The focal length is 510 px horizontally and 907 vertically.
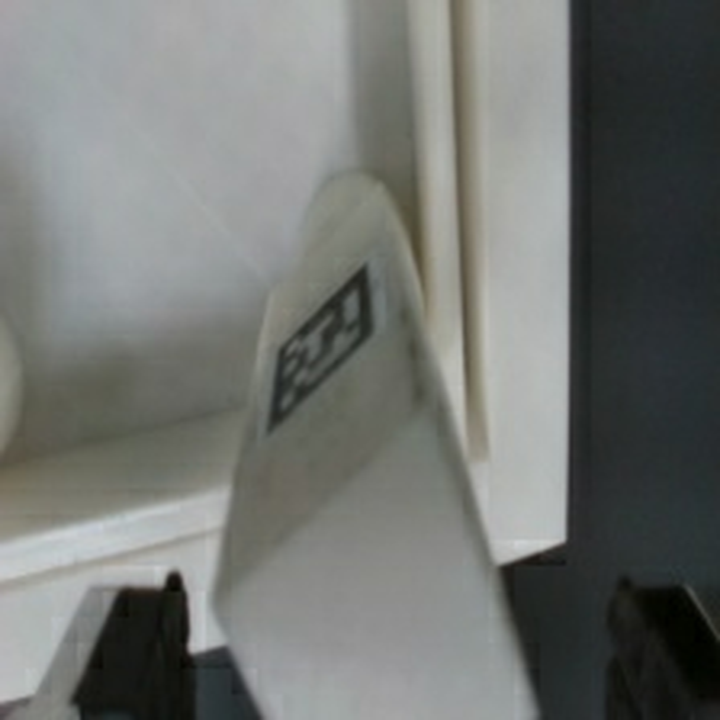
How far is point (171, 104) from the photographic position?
13.3cm

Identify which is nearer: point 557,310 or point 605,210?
point 557,310

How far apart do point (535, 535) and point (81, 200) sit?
132 millimetres

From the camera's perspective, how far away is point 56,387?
0.481 feet

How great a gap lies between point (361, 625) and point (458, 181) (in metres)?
0.071

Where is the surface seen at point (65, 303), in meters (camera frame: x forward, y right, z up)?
(0.142, -0.083, 0.008)

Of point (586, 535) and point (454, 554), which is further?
point (586, 535)

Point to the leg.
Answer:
[339,451]

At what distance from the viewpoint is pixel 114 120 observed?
133 mm

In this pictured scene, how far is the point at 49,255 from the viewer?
0.139m

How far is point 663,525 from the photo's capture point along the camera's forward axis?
17.4 cm

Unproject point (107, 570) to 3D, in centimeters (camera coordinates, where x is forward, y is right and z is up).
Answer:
(13.2, -6.7, -3.2)

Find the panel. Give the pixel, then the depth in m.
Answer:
(130,258), 0.141 m

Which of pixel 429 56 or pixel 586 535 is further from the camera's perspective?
pixel 586 535

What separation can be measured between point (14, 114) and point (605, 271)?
0.165 metres

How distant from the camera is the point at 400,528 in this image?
61 mm

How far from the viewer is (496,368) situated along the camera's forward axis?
12.6 centimetres

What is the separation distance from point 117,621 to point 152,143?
0.082 meters

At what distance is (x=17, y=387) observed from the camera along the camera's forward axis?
0.140 metres
